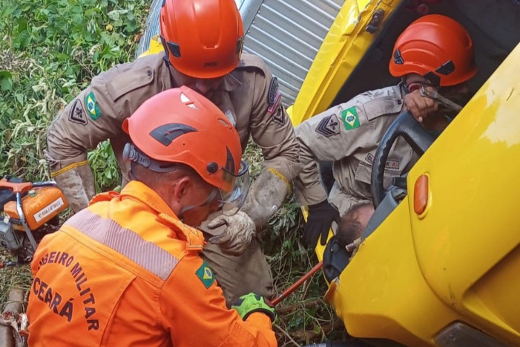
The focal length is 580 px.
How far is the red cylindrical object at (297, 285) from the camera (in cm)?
300.1
